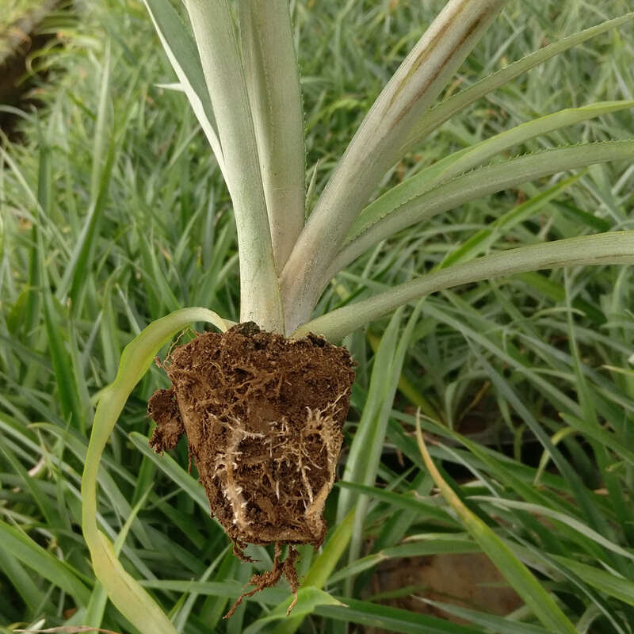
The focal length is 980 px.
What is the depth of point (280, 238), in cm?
27.3
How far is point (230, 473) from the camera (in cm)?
23.7
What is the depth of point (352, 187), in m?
0.261
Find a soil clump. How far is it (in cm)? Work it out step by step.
Location: (260, 431)
Edges: (234, 326), (295, 588)
Size in the image = sqrt((295 - 234)^2 + (588 - 326)^2) = 269 px
True size ≈ 6.6 cm
Distance = focal length * true size / size in the image = 980 * 6.6 / 269 = 24.0 cm
